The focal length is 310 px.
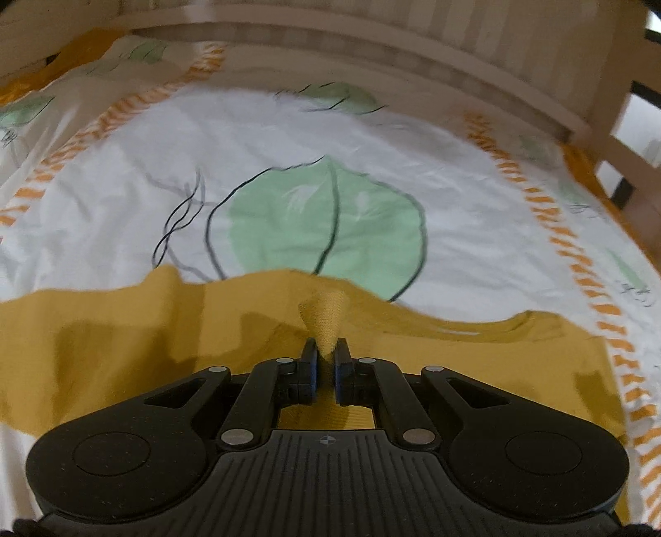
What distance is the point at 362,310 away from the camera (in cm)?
22.9

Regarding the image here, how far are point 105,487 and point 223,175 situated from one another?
1.139ft

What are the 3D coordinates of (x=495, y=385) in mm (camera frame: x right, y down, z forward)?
(125, 81, 194)

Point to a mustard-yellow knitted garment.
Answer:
(123,347)

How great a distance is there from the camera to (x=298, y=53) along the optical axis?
709 millimetres

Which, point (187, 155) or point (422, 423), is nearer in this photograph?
point (422, 423)

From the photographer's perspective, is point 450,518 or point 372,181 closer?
point 450,518

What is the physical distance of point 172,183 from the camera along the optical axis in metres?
0.301

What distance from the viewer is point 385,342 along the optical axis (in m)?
0.210

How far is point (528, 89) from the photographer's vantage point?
709mm

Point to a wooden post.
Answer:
(620, 83)

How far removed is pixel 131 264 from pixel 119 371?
0.354 feet

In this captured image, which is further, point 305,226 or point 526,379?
point 305,226

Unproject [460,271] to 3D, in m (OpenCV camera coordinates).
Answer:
(0.130, -0.006, 0.280)

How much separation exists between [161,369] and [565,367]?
32.5 centimetres

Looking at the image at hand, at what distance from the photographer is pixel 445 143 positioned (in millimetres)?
549

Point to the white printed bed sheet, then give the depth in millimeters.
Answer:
(313, 140), 437 millimeters

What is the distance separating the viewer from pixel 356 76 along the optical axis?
72.4 centimetres

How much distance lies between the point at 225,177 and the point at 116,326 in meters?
0.226

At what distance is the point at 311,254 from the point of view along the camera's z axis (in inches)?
10.69

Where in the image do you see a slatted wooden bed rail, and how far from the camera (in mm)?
[372, 45], 727 mm
